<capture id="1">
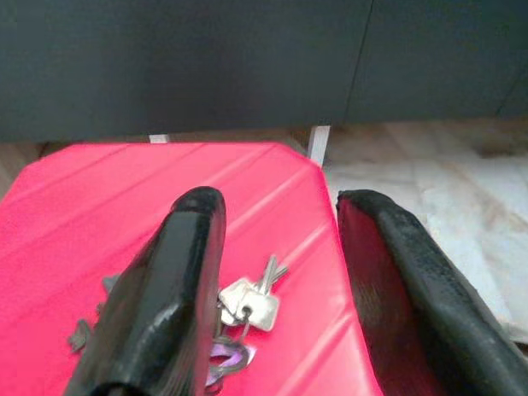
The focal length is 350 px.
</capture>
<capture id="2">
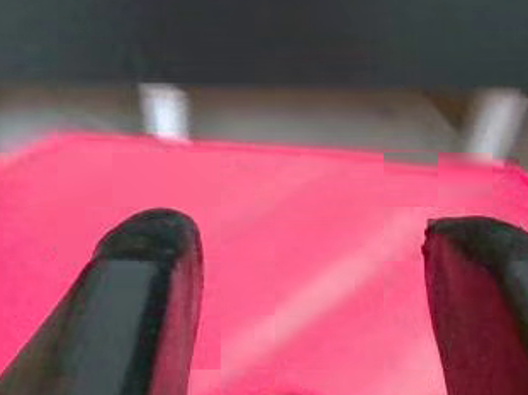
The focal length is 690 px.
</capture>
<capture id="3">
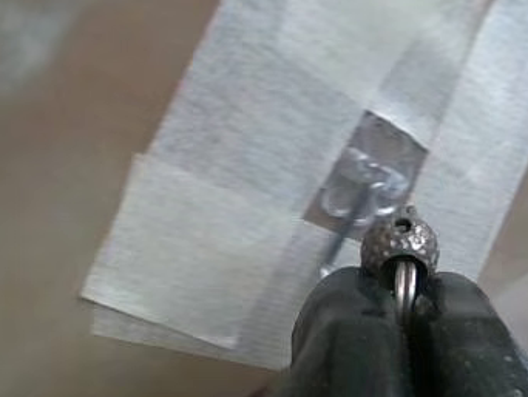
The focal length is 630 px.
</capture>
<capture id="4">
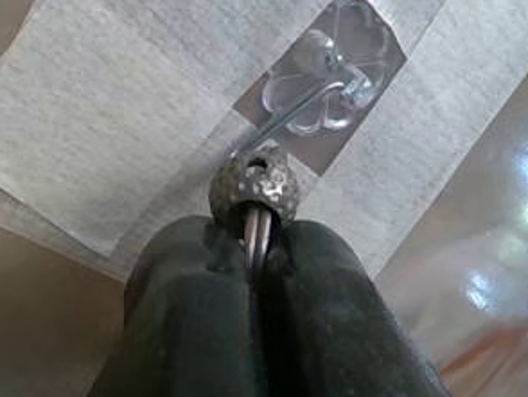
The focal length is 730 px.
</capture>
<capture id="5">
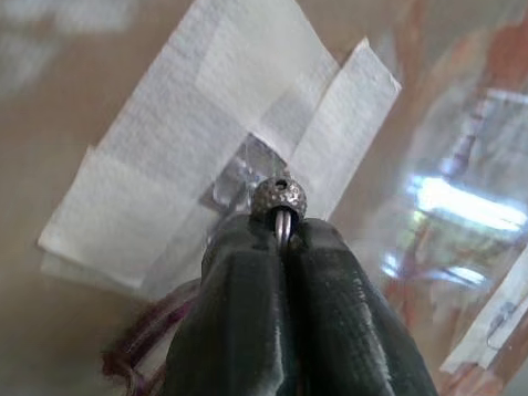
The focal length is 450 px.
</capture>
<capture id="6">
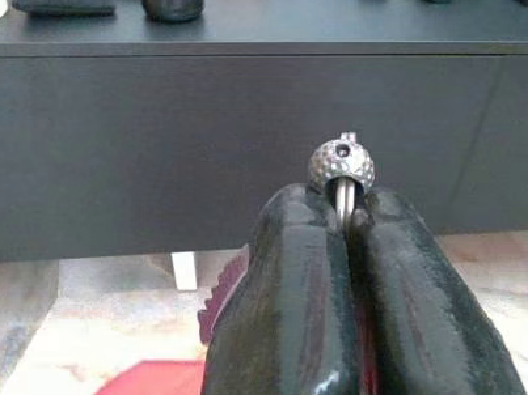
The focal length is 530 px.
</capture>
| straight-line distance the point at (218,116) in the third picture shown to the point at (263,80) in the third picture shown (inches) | 0.4 |
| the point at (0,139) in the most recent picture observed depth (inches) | 24.3 |
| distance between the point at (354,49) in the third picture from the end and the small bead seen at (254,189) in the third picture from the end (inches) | 1.1 |
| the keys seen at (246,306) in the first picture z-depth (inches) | 7.4 |
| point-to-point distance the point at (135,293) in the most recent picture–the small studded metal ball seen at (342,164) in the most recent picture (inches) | 37.4 |
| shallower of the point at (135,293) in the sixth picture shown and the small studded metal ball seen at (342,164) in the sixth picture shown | small studded metal ball seen at (342,164) in the sixth picture shown |
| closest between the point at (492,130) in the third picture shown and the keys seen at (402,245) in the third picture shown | keys seen at (402,245) in the third picture shown |
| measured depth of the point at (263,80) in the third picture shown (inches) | 4.3 |
